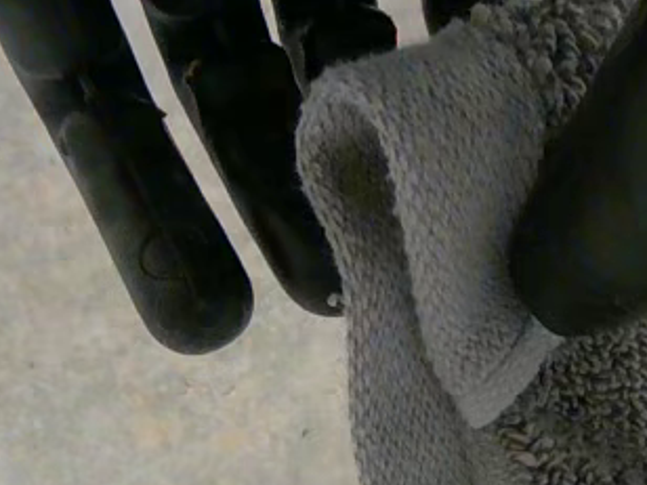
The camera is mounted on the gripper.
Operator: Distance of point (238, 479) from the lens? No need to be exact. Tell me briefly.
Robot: I'd say 60 centimeters.
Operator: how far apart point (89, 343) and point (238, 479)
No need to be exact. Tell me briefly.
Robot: About 14 centimeters apart.
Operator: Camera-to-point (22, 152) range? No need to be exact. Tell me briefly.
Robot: Maybe 59 centimeters.
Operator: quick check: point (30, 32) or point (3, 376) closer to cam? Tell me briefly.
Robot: Going with point (30, 32).
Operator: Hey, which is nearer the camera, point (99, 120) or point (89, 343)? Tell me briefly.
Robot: Point (99, 120) is closer to the camera.
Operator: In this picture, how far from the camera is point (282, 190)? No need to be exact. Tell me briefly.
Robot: It's roughly 13 centimeters from the lens.
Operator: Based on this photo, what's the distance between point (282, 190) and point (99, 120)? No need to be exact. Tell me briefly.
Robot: Best guess: 3 centimeters.
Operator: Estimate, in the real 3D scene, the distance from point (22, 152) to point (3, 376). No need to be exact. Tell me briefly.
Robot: My estimate is 15 centimeters.
